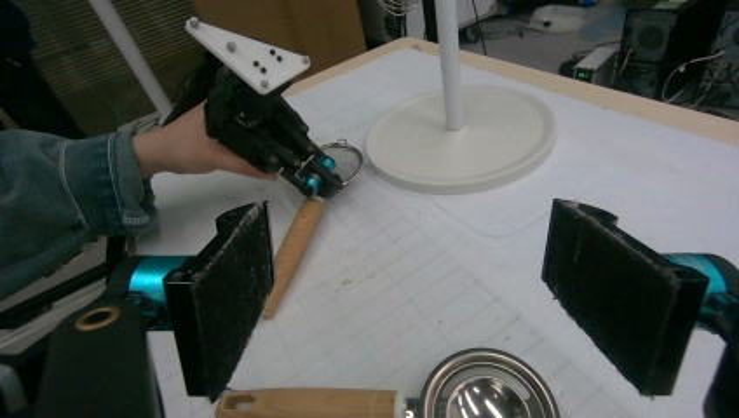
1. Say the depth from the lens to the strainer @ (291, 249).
32.7 cm
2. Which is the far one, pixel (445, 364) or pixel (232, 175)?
pixel (232, 175)
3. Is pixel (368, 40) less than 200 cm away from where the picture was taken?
no
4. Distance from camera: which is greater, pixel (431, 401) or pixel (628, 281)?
pixel (431, 401)
